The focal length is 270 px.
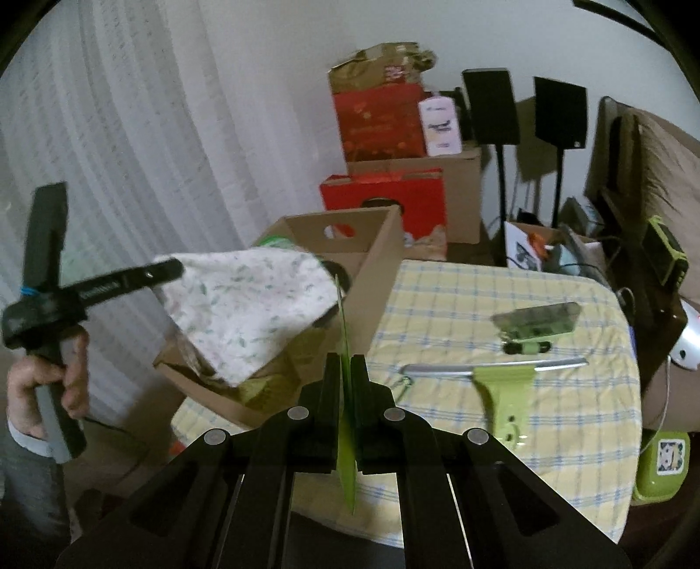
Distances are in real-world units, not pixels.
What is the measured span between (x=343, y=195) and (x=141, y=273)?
1.882ft

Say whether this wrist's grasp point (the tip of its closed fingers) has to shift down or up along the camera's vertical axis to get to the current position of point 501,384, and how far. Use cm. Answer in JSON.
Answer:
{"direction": "down", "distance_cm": 5.8}

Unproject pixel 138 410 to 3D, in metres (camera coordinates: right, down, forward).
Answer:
(-0.425, 0.250, 0.396)

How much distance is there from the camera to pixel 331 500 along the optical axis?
197 mm

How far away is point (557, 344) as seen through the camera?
0.827 ft

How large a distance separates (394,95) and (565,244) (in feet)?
1.980

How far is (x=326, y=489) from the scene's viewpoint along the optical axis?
20.8 centimetres

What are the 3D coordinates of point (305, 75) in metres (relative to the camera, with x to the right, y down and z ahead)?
(-0.091, -0.518, 0.494)

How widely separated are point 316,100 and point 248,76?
239 mm

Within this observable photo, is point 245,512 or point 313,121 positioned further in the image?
point 313,121

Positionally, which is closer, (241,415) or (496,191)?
(241,415)

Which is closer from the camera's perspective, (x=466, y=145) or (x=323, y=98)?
(x=323, y=98)

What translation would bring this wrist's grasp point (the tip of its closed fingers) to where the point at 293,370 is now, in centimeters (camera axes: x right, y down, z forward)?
(-5.7, 5.5, 16.2)

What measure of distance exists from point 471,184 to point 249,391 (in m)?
0.670

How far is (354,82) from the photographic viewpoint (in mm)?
555

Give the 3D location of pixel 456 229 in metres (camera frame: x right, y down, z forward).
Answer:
(0.323, -0.173, 0.708)

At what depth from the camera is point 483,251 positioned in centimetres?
68.5

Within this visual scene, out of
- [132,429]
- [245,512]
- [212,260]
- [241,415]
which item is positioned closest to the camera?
[245,512]

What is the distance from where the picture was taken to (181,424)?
0.299 meters

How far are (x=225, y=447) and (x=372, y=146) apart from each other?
739mm

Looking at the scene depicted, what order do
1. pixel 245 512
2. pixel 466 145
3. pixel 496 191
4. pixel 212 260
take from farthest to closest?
pixel 496 191 → pixel 466 145 → pixel 212 260 → pixel 245 512

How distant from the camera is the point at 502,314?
31.4 centimetres

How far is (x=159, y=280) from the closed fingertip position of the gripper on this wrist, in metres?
0.181

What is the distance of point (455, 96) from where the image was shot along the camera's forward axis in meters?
0.696

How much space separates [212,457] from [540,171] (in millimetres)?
1177

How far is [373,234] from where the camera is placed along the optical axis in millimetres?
451

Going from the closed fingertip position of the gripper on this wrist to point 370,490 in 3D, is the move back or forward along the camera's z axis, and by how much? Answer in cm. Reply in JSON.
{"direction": "forward", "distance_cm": 7.0}
